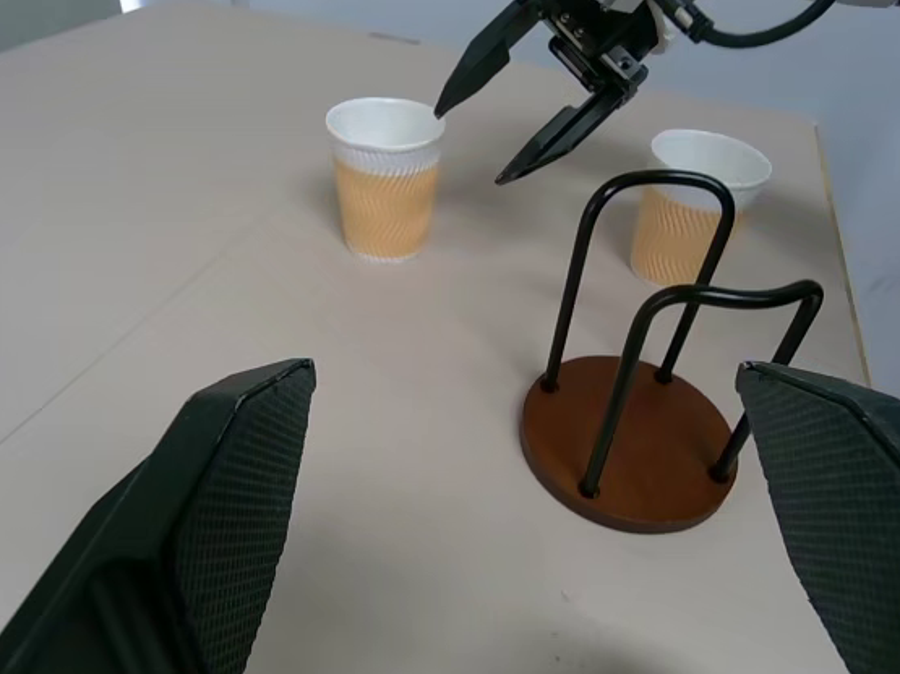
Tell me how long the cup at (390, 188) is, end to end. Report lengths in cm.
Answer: 9.8 centimetres.
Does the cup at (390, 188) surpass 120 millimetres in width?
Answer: No.
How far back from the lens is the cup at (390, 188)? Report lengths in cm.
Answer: 36.6 centimetres.
